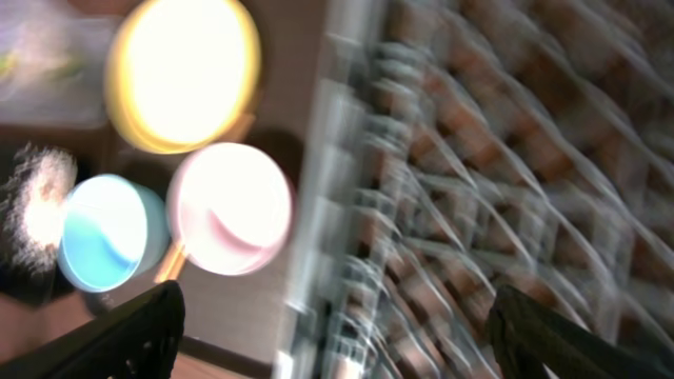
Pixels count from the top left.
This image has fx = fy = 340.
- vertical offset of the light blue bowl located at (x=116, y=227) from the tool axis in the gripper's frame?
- 13.8 centimetres down
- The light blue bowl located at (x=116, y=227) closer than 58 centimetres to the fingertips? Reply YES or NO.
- YES
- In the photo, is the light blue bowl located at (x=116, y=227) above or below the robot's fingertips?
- above
